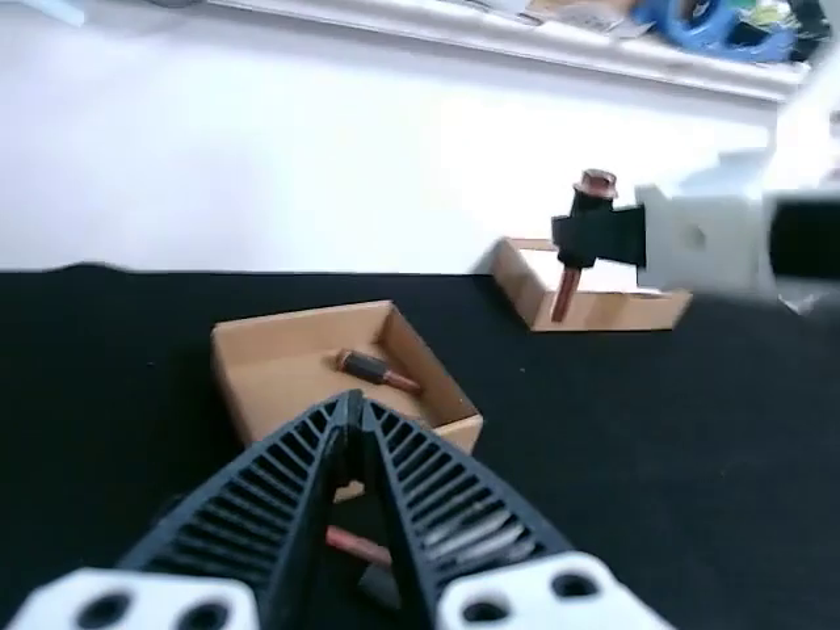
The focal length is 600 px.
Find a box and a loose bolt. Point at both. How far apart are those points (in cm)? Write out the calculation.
Box: at (261, 376), depth: about 47.1 cm
Loose bolt: at (356, 545), depth: about 37.2 cm
Offset in the image plane: about 12.5 cm
Depth offset = 47.1 - 37.2 = 9.9 cm
Straight-line distance = sqrt(offset in the image plane^2 + depth offset^2) = sqrt(12.5^2 + 9.9^2) = 15.9 cm
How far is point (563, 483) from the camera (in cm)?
45.7
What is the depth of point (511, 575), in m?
0.076
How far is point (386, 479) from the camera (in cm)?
10.2
